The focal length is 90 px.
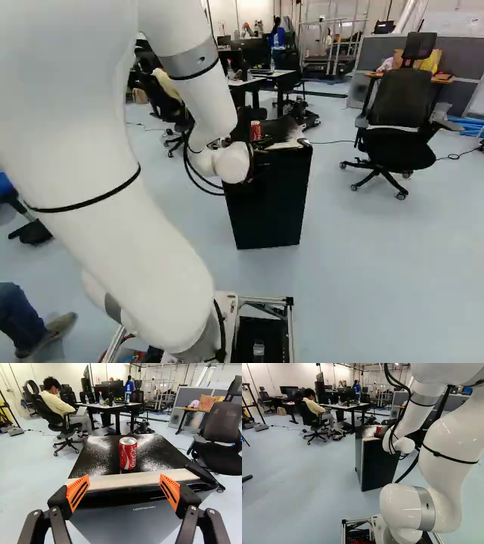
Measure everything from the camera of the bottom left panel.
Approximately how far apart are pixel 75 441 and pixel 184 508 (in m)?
2.262

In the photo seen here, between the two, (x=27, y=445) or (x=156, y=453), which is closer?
(x=156, y=453)

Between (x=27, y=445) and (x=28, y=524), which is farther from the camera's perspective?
(x=27, y=445)

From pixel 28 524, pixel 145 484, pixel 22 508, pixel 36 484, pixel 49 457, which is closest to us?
pixel 28 524

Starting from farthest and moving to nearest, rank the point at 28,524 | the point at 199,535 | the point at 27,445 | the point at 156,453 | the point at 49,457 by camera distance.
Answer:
the point at 27,445, the point at 49,457, the point at 199,535, the point at 156,453, the point at 28,524

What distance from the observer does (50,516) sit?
0.096 metres

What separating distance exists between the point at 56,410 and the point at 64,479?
101.6cm

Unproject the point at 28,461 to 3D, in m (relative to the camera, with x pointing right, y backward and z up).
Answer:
(-1.776, -1.620, -0.073)

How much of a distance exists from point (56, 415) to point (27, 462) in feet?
3.479

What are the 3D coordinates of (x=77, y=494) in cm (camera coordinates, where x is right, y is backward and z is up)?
(-7.3, -14.0, -5.7)

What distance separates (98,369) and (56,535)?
7614 millimetres

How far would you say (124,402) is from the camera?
2.080 metres

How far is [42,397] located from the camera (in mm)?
1138

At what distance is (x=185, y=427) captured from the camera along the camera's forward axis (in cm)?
299.4

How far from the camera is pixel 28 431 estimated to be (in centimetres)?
286.0

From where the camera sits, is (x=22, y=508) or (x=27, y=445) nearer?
(x=22, y=508)

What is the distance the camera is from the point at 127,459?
289 mm

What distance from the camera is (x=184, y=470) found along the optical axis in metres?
0.319

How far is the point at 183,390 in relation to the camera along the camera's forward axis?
8.408 ft

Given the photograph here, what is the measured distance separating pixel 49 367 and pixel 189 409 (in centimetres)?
613.6

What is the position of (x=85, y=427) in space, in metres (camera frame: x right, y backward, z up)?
(-0.852, -1.947, 0.643)

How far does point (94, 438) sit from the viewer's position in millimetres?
526

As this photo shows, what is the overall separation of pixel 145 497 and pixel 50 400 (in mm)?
1654
